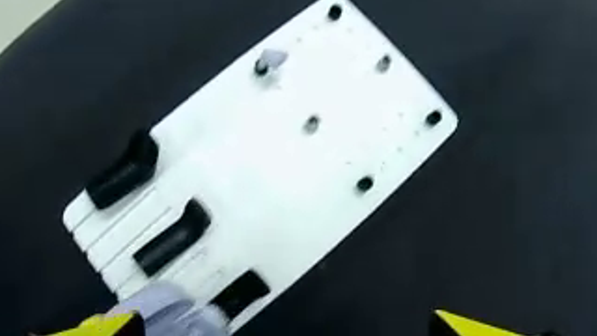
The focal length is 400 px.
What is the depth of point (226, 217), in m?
0.285
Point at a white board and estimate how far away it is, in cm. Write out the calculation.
Pixel: (241, 152)
Opposite edges: (193, 97), (328, 252)
Size in the image = sqrt((328 - 193)^2 + (252 - 97)^2) = 206 px
Actual size: about 15.7 cm
Distance = focal length * actual size / size in the image = 400 * 15.7 / 206 = 30.5 cm
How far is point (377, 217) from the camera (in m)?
0.300
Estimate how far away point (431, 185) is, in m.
0.308
